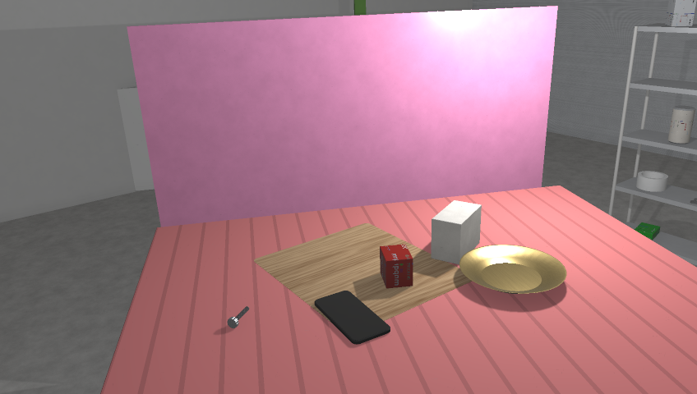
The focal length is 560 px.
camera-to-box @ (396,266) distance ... 104 centimetres
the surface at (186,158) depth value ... 145 centimetres
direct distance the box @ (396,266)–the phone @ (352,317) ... 14 centimetres
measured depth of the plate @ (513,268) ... 110 centimetres
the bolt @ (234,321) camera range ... 94 centimetres
